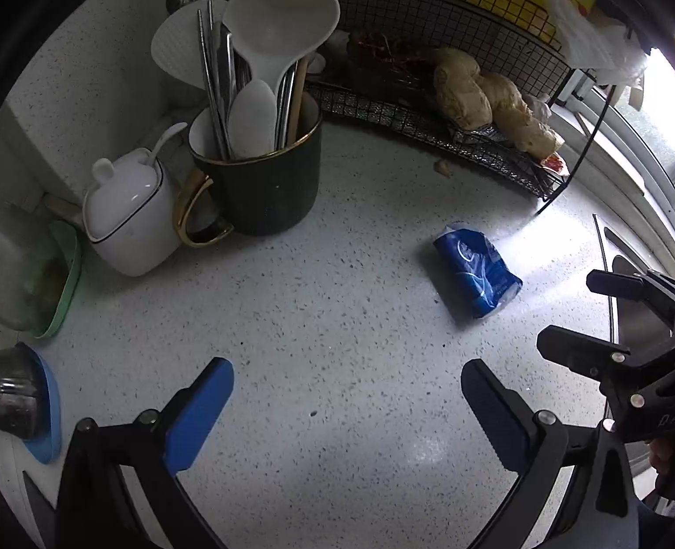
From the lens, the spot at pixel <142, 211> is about 15 cm away.
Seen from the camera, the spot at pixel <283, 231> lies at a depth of 23 cm.
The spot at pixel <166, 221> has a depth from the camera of 17 cm.
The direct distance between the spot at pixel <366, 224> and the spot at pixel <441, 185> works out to 11 cm.
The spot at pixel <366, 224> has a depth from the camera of 24 cm.
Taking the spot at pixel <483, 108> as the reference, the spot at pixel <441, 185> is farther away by 8 cm.
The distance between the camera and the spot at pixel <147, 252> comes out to 18 cm.
